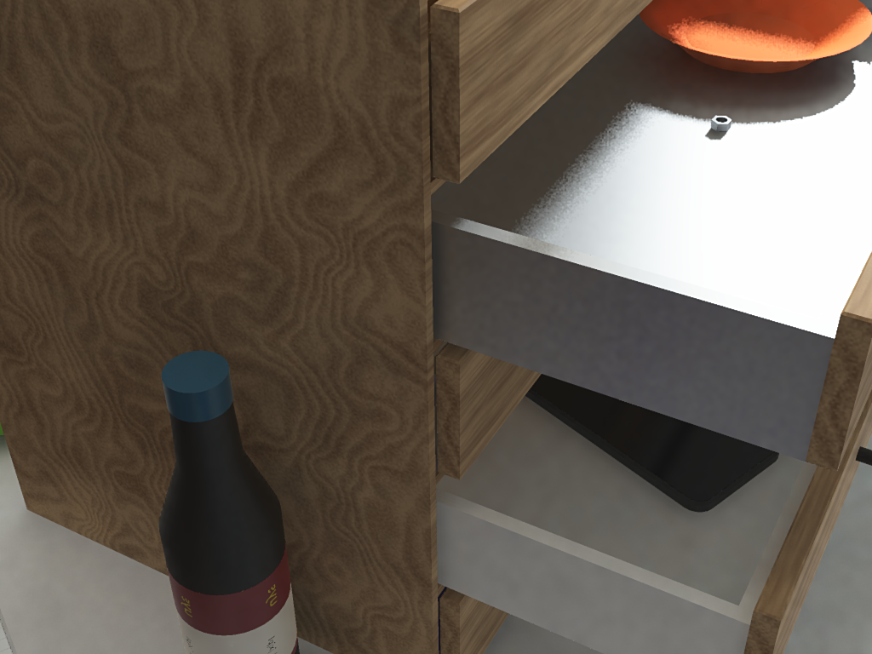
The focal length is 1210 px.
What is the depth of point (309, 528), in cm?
64.1
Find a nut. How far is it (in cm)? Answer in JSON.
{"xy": [720, 123], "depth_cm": 66.7}
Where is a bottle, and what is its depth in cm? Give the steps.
Location: (221, 523)
Endpoints: (161, 513), (277, 498)
Apparent span = sqrt((277 - 161)**2 + (513 - 498)**2) = 117 px
Actual span ~ 5.6 cm
Distance = focal length * actual span / apparent span = 1210 * 5.6 / 117 = 57.9 cm
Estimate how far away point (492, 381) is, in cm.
57.1
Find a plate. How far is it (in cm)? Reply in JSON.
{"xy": [760, 31], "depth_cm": 76.7}
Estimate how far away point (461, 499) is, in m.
0.593
